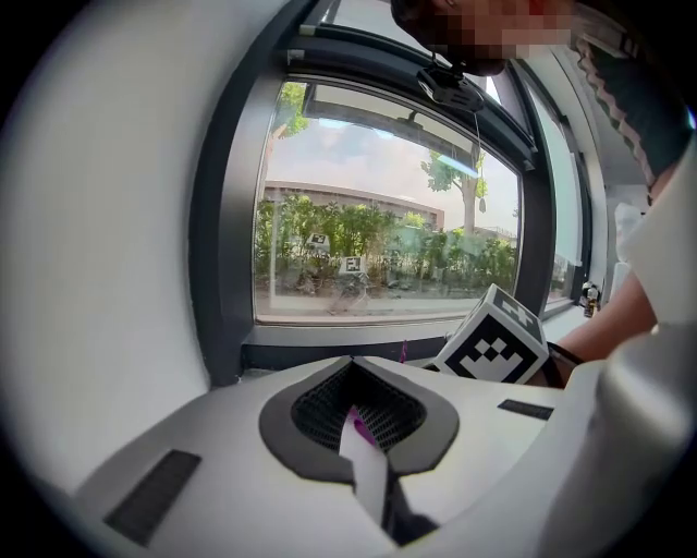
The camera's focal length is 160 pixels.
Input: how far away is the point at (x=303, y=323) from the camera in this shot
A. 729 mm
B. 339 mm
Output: B
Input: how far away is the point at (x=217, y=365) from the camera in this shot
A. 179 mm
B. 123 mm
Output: A
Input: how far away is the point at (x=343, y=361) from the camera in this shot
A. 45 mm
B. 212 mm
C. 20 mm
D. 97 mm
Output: D
